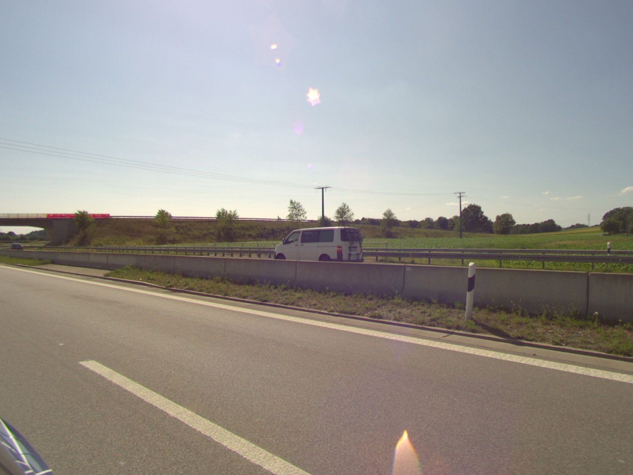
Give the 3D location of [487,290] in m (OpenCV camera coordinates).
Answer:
(3.27, 0.99, 7.58)

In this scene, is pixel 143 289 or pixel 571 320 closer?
pixel 571 320

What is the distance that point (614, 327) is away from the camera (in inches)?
231

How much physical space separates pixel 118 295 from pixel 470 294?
9739mm

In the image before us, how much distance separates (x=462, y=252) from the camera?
69.4ft

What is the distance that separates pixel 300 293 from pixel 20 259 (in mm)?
32679

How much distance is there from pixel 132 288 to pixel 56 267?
1466 centimetres

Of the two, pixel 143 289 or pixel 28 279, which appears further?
pixel 28 279

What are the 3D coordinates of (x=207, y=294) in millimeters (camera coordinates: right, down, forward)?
(-3160, 1604, 11796)

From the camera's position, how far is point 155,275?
15834mm

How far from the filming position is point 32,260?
30.1 metres

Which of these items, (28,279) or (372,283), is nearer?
(372,283)

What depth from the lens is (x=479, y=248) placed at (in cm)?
2078

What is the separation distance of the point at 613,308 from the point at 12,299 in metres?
13.9

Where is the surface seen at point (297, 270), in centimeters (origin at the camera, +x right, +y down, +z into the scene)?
(-54, 90, 1122)

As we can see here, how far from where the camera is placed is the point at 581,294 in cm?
651

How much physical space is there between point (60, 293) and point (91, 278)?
559 cm

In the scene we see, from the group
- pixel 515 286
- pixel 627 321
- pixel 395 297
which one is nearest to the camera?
pixel 627 321

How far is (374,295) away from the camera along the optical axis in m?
9.06

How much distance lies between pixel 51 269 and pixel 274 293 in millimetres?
18643

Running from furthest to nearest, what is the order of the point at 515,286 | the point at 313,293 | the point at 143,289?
the point at 143,289 > the point at 313,293 > the point at 515,286

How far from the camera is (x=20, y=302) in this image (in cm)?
1045

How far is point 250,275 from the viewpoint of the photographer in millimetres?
12617
